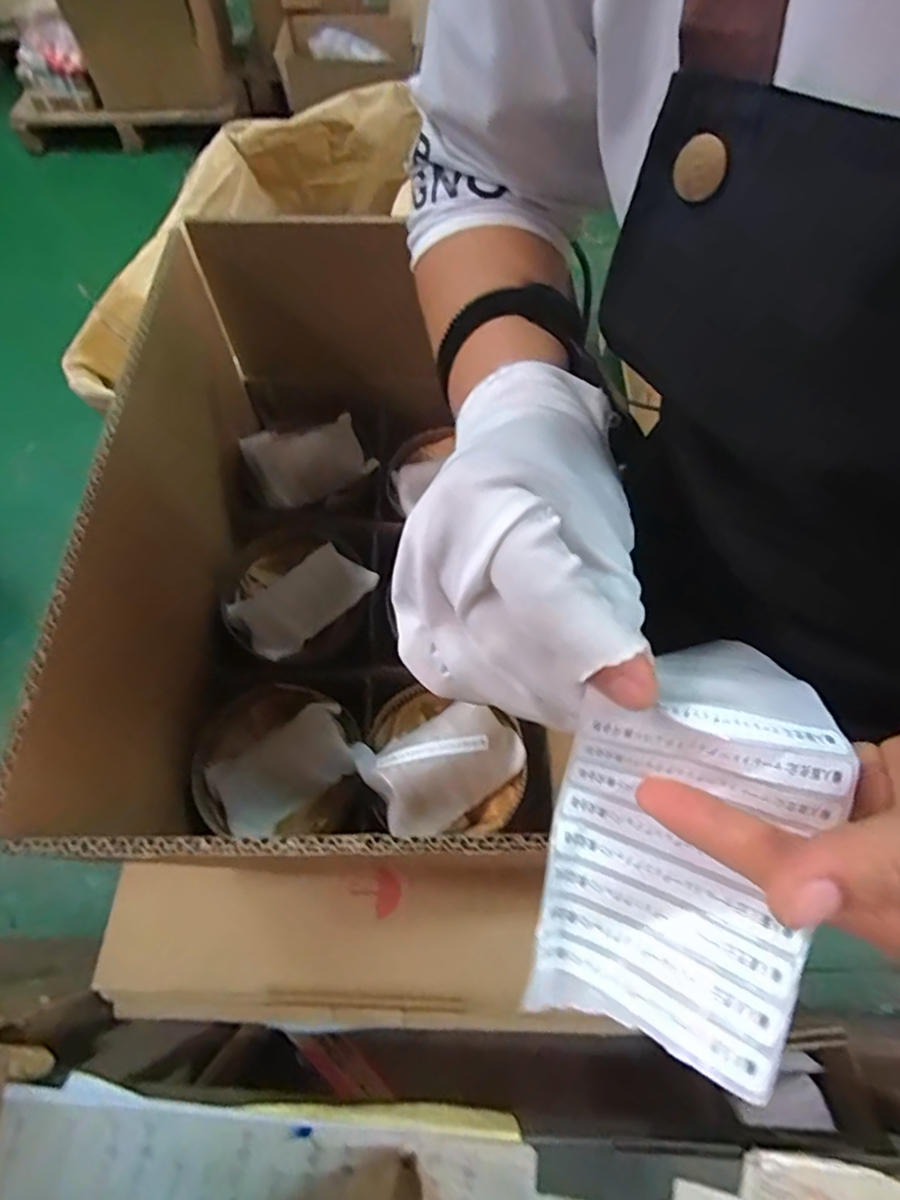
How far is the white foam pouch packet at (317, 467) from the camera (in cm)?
53.6
